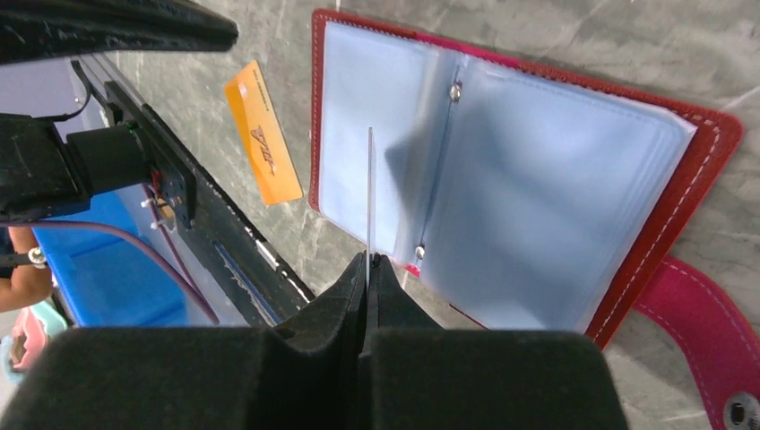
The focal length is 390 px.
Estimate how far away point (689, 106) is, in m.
0.096
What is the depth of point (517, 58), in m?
0.123
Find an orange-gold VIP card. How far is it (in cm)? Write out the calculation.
Location: (249, 100)
Opposite edges: (239, 72), (284, 201)
Size in pixels = √((284 - 239)² + (201 - 72)²) = 137 px
Physical size ≈ 8.5 cm
Depth = focal length · physical size / size in pixels = 390 · 8.5 / 137 = 24.2 cm
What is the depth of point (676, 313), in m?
0.109
